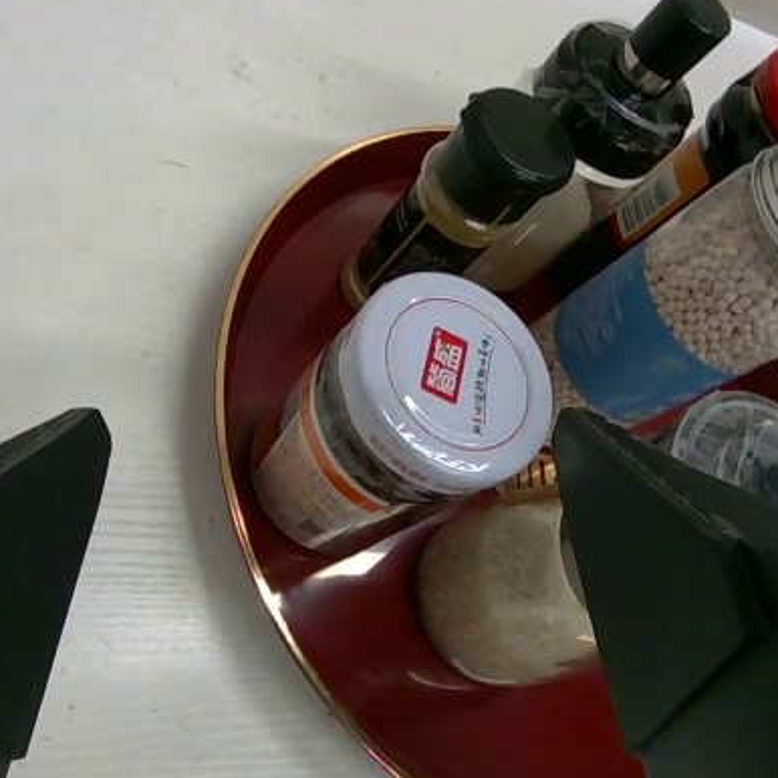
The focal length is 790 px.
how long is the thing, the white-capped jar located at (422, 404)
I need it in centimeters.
9.6 centimeters.
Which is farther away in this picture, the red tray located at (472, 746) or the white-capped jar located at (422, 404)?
The red tray.
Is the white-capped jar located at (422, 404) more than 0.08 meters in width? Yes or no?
no
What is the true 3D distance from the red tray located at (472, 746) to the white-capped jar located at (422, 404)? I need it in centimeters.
About 14.1 centimeters apart.
